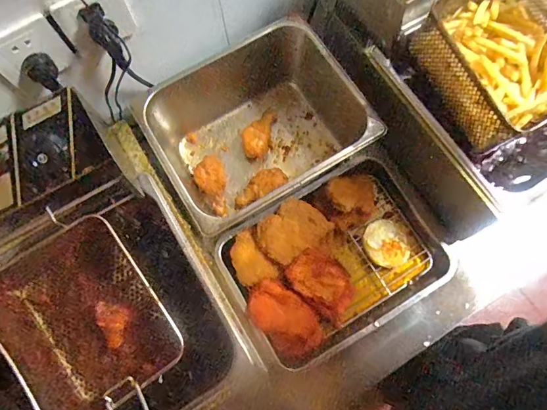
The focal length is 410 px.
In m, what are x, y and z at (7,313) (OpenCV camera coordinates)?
(-0.371, 0.151, 0.578)

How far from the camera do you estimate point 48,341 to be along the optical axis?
0.589 metres

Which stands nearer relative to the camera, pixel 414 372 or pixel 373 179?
pixel 414 372

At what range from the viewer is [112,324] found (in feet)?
1.836

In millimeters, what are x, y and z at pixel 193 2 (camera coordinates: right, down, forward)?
(-119, -301, 616)

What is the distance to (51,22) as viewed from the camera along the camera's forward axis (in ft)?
1.623

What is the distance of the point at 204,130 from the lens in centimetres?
78.9

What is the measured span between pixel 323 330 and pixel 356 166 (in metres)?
0.281

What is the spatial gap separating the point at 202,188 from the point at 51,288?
0.279 m

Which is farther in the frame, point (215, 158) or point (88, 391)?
point (215, 158)

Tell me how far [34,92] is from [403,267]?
0.614 meters

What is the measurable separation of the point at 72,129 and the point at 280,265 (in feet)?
1.157

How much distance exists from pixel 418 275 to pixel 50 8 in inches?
25.61

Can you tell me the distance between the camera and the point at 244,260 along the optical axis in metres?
0.662

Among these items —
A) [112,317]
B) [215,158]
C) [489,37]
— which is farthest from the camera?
[215,158]

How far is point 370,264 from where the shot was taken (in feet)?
2.299

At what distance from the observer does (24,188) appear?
0.509 m

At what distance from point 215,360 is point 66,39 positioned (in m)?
0.486

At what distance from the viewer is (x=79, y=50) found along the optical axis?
541 millimetres

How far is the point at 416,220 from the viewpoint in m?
0.715

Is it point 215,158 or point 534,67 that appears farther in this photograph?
point 215,158

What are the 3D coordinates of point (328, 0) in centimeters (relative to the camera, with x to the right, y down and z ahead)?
(9.0, -33.5, 68.0)

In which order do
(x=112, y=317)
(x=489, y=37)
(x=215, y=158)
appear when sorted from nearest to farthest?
1. (x=112, y=317)
2. (x=489, y=37)
3. (x=215, y=158)
